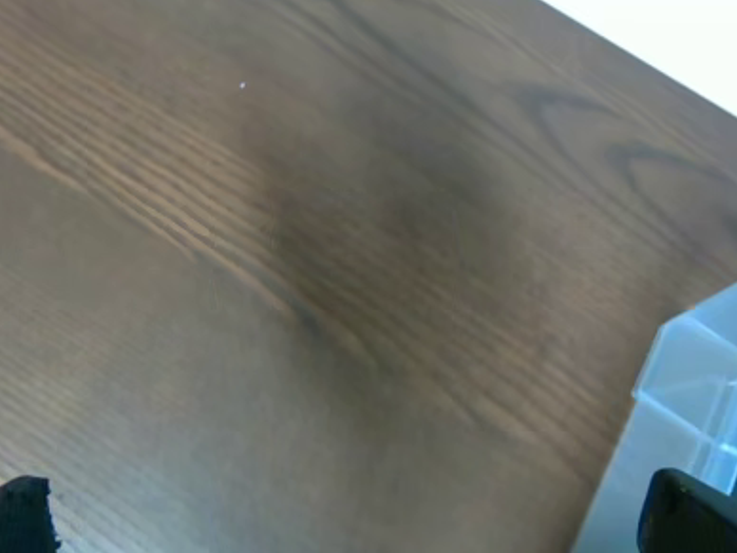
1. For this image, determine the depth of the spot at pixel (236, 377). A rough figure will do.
0.38 meters.
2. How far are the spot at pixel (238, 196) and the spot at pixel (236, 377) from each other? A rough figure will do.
0.12 meters.
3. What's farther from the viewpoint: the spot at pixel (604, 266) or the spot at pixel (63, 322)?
The spot at pixel (604, 266).
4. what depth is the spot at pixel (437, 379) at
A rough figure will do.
0.41 meters.
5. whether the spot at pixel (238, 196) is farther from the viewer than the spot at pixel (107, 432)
Yes.
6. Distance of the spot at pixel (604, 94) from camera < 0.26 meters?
No.
